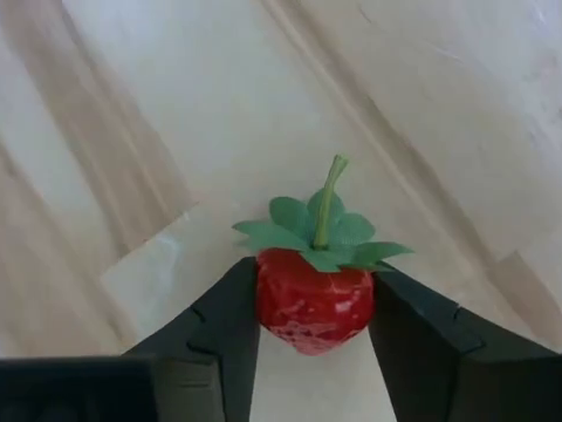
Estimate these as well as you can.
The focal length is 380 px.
Question: How far does the red strawberry near (314, 297) lie from the point of view of this shot (inches)?
Answer: roughly 3.3 inches

Question: Distance of the spot at pixel (107, 122) from the lens (inches)?
Answer: roughly 4.8 inches

Question: Looking at this photo, is the spot at pixel (272, 138) farther from the camera than the spot at pixel (59, 405)? Yes or no?
Answer: yes

Question: What's the distance to the spot at pixel (128, 127) from the camera position (inches)?
Answer: roughly 4.7 inches

